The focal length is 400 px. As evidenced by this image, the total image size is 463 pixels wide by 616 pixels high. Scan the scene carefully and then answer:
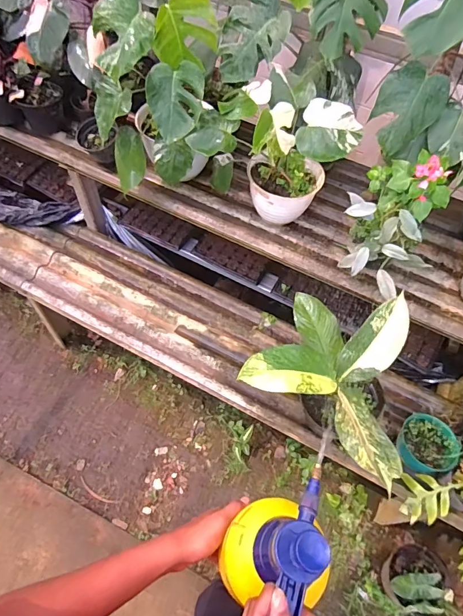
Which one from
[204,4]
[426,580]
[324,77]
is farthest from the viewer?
[426,580]

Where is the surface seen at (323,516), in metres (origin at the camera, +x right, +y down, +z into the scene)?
(0.332, 0.756, 1.432)

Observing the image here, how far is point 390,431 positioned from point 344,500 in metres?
0.457

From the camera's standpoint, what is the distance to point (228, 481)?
148.5 cm

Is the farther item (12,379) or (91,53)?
(12,379)

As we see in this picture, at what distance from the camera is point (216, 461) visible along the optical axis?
1.530m

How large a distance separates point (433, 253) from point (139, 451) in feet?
4.119

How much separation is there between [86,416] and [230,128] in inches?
48.55

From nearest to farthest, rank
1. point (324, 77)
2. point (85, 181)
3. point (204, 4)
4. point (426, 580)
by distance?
point (204, 4) → point (324, 77) → point (426, 580) → point (85, 181)

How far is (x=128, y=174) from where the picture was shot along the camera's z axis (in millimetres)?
1141

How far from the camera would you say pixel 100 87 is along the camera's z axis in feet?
3.376

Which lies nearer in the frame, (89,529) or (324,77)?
(324,77)

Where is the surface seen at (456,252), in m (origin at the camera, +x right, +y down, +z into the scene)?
(0.675, -0.167, 1.184)

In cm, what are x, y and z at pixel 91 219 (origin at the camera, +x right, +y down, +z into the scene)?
(-52.8, -33.3, 149.0)

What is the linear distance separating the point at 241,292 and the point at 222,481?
2.795 ft

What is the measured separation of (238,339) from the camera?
1.323 meters

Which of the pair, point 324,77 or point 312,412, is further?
point 312,412

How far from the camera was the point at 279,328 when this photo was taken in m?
1.349

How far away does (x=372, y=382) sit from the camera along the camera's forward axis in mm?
1093

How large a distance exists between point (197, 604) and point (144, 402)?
2.337 feet

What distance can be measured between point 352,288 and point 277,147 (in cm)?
43.2

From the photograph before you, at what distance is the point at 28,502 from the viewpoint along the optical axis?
142.8 centimetres

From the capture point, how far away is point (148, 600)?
126.6cm
